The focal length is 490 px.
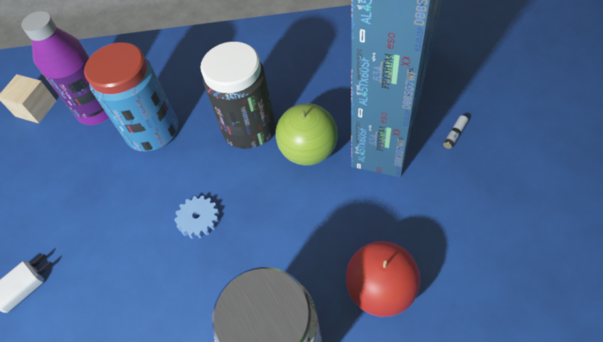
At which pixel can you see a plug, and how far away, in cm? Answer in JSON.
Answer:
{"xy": [20, 283], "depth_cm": 49.6}

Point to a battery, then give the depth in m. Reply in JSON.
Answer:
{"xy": [455, 132], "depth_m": 0.555}

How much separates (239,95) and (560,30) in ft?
1.428

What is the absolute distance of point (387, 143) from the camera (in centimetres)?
49.5

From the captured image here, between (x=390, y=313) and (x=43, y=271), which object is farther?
(x=43, y=271)

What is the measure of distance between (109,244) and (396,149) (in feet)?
1.057

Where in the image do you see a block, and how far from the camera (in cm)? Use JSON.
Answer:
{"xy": [27, 98], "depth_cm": 60.2}

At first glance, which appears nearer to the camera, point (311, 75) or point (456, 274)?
point (456, 274)

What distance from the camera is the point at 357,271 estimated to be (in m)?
0.434

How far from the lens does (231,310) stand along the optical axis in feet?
1.193

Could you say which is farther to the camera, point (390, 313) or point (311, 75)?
point (311, 75)

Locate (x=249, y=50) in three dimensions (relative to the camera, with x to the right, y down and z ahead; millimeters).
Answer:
(-53, -123, 503)

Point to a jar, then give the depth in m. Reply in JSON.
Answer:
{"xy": [239, 94], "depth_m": 0.497}

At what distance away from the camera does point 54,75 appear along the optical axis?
544 mm

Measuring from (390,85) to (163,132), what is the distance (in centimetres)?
28.3

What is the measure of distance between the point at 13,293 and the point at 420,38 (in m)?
0.455

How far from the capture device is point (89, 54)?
2.260ft

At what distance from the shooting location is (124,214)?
0.548 metres

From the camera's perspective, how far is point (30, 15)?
1.700ft

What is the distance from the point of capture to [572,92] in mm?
583

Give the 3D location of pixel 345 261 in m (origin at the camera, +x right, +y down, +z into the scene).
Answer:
(0.044, 0.091, 0.497)
